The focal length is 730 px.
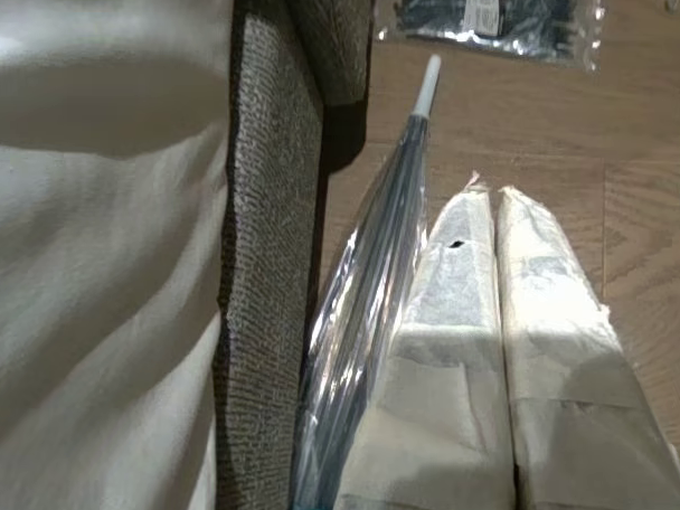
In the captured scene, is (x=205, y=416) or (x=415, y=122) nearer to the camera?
(x=205, y=416)

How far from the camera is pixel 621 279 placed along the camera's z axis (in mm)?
647

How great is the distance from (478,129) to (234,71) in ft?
1.21

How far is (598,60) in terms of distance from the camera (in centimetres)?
69.5

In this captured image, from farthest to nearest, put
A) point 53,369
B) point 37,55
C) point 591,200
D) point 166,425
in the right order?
point 591,200 → point 166,425 → point 53,369 → point 37,55

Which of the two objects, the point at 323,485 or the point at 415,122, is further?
the point at 415,122

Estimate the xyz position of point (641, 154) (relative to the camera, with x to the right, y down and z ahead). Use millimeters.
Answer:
(293, -97, 670)

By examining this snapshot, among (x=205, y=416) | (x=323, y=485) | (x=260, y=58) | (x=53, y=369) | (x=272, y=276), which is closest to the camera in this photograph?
(x=53, y=369)

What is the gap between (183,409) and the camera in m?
0.29

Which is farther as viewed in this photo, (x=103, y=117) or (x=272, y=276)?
(x=272, y=276)

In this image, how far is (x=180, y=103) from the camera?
0.937 feet

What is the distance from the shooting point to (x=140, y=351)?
0.849 feet

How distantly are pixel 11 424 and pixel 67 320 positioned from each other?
0.101 ft

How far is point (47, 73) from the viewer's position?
191 millimetres

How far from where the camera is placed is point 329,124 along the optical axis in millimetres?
717

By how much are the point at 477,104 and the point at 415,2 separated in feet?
0.40

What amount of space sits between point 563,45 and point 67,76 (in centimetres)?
59.9

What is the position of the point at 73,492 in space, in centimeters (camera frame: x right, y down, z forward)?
(-7.7, 7.0, 22.1)

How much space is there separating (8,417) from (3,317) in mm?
27

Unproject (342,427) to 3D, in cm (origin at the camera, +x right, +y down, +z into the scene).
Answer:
(0.3, 13.9, 58.2)

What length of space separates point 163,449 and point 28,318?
0.10 m

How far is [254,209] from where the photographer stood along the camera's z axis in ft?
1.27

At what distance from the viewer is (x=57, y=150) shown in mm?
204
